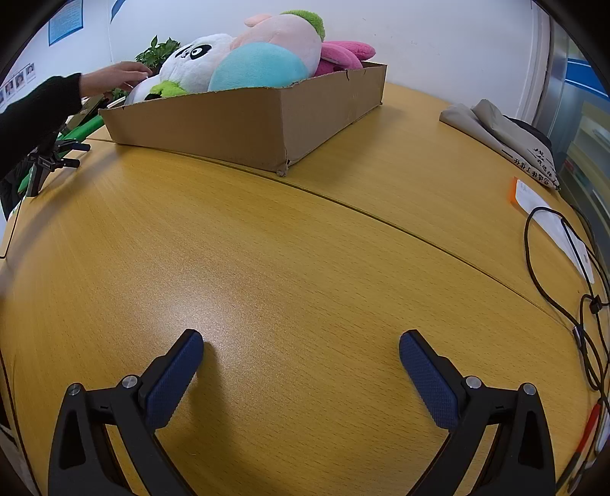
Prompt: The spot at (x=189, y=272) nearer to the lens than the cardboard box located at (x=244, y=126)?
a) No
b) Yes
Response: b

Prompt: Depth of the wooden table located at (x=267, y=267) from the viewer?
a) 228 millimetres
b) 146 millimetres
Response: b

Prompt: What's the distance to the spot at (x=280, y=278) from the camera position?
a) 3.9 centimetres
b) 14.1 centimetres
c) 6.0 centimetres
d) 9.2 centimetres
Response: b

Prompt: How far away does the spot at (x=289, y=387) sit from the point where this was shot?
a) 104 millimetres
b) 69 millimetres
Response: a

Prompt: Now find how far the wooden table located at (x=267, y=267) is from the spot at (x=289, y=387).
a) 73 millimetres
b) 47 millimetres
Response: a

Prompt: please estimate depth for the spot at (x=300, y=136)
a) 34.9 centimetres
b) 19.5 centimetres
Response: b

